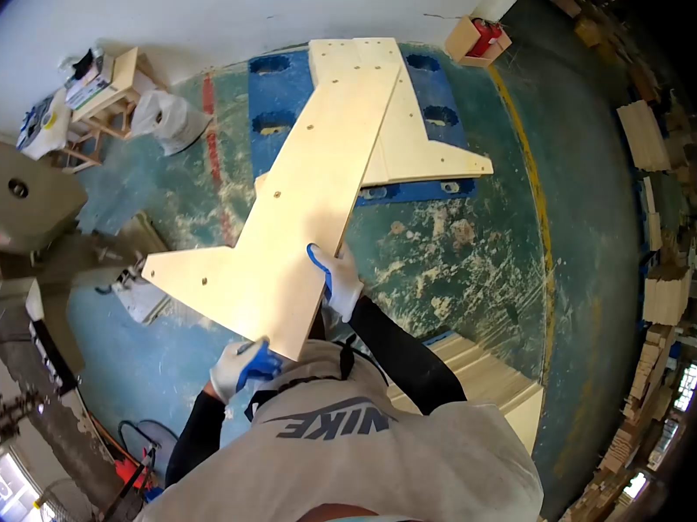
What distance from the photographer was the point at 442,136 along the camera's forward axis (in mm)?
1292

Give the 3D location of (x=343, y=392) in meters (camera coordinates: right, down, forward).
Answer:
(-0.005, 0.217, 0.401)

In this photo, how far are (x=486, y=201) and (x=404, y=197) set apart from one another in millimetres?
648

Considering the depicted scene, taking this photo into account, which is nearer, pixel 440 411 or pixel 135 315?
pixel 440 411

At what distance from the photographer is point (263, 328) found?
46.6 centimetres

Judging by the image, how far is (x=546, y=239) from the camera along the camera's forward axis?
1.582 m

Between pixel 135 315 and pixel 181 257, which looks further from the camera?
pixel 135 315

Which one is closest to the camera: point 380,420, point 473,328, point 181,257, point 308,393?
point 380,420

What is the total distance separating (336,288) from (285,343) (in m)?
0.136

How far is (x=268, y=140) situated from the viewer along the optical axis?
1159mm

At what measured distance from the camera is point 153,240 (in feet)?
3.748

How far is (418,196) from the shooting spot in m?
1.289

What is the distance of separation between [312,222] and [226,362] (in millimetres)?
307

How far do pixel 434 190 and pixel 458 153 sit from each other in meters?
0.244

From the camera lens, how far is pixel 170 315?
1222mm

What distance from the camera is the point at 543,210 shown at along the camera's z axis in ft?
5.136

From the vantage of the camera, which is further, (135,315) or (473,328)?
(473,328)

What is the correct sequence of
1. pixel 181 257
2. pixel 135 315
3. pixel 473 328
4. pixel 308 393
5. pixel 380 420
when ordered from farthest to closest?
1. pixel 473 328
2. pixel 135 315
3. pixel 181 257
4. pixel 308 393
5. pixel 380 420

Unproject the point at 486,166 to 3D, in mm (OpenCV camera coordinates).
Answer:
(669, -450, 1103)

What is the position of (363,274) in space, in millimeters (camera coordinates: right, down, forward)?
(79, 69, 1408)

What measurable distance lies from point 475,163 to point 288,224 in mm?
1010

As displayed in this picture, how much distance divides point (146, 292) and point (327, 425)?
128.4cm

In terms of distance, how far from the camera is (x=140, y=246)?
1055 millimetres
